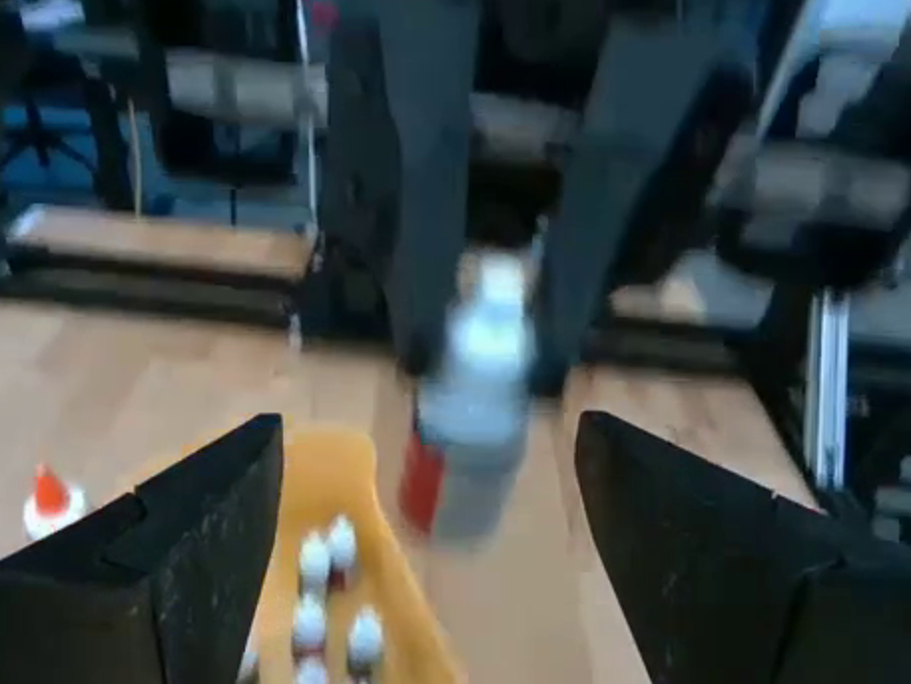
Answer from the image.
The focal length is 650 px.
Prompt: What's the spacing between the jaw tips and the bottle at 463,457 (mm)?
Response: 17 mm

